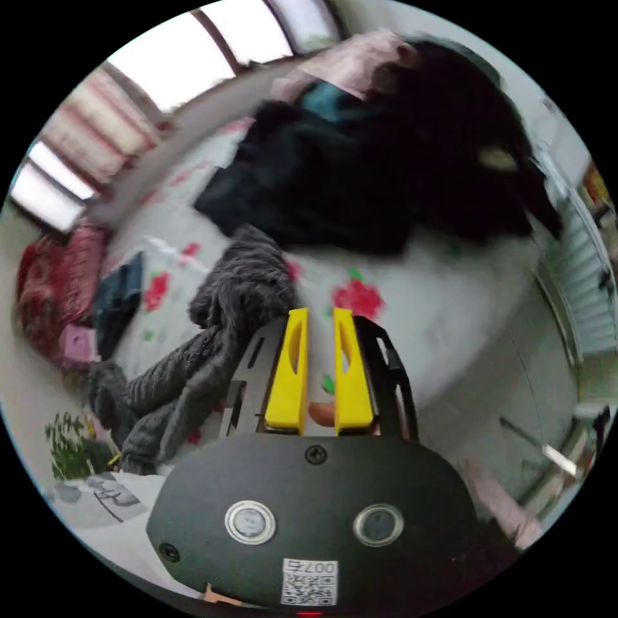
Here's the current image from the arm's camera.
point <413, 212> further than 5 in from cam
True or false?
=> True.
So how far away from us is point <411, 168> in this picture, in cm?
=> Around 21.8 cm.
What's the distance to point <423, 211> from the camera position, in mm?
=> Around 270 mm.
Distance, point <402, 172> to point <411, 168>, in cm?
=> Around 1.9 cm.
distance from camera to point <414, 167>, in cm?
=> Around 21.3 cm.
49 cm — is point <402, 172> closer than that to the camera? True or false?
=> True.
